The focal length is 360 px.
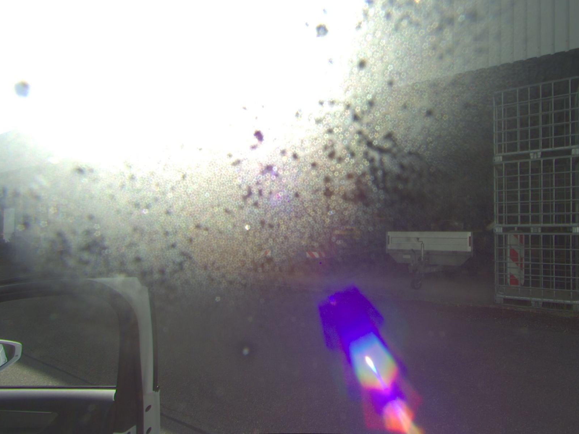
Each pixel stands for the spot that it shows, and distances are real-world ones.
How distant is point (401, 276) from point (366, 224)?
2.42 m

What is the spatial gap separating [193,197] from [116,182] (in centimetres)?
607

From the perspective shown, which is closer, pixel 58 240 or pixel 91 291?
pixel 91 291

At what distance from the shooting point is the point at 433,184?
2001 centimetres

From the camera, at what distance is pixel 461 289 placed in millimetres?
7277

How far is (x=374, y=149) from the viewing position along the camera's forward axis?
1623 cm

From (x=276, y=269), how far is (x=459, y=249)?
470 centimetres

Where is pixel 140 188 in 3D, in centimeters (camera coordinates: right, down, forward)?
(-1232, -226, 2992)

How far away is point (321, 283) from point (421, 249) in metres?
2.41

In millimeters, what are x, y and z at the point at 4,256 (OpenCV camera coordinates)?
(-11881, 1589, 15128)

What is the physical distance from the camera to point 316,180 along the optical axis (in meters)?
22.9

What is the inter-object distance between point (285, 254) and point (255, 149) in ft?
32.3

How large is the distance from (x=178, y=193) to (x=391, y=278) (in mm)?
26487

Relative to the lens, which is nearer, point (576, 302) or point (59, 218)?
point (576, 302)

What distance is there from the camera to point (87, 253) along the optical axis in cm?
1380

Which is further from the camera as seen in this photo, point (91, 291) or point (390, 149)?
point (390, 149)

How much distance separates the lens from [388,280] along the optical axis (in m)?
8.57

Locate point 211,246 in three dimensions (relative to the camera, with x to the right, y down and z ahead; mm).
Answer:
(-2468, 905, 11329)

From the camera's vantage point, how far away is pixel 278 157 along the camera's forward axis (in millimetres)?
18625

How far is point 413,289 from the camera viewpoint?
24.0ft

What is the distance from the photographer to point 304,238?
9.85 metres

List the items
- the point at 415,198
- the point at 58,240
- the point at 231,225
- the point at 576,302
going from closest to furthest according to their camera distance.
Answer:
the point at 576,302
the point at 231,225
the point at 58,240
the point at 415,198

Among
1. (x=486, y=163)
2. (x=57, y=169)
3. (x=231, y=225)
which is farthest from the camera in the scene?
(x=57, y=169)
